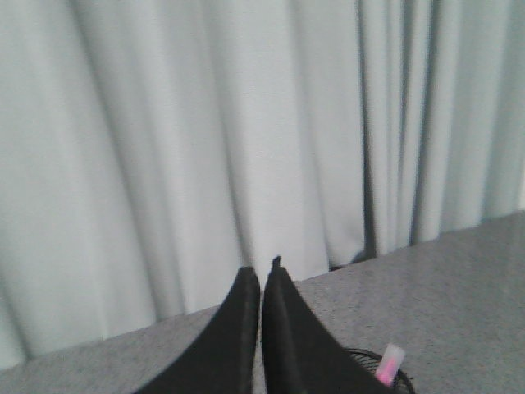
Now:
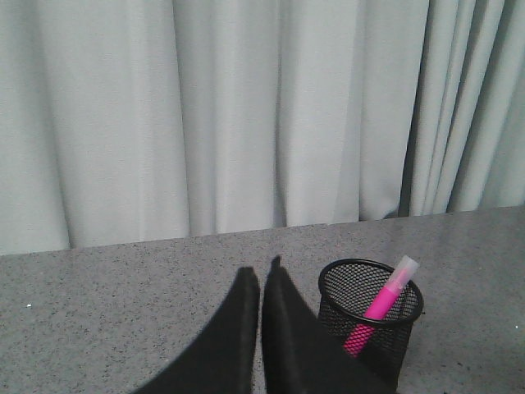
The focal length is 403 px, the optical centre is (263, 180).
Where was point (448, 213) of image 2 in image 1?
[412, 246]
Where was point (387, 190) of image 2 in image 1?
[353, 233]
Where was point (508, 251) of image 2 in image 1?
[476, 285]
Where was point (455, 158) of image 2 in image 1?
[414, 194]
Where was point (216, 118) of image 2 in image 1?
[173, 197]
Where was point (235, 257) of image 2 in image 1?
hidden
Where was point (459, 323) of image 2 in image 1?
[447, 384]
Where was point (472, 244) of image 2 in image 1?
[443, 281]
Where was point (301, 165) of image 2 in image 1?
[267, 227]
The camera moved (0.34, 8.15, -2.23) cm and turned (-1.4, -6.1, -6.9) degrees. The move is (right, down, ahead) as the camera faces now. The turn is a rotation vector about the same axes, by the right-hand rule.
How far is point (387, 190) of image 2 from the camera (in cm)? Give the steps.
Same point in image 1: (353, 233)
Lens distortion: small
Without the rotation = (353, 233) rotated by (1.4, 6.1, 6.9) degrees = (392, 238)
Shift in y = 238 − 190 = 48 px
Pixels from centre = 238 − 180 = 58 px
Depth = (focal length × move down − pixels from centre × move ahead) / shift = (403 × 8.15 − 58 × (-2.23)) / 48 = (3284.45 − (-129.34)) / 48 = 3413.79 / 48 = 71.1 cm
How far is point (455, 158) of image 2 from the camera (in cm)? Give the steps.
Same point in image 1: (414, 194)
Lens distortion: small
Without the rotation = (414, 194) rotated by (1.4, 6.1, 6.9) degrees = (462, 206)
Shift in y = 206 − 158 = 48 px
Pixels from centre = 206 − 180 = 26 px
Depth = (focal length × move down − pixels from centre × move ahead) / shift = (403 × 8.15 − 26 × (-2.23)) / 48 = (3284.45 − (-57.98)) / 48 = 3342.43 / 48 = 69.6 cm
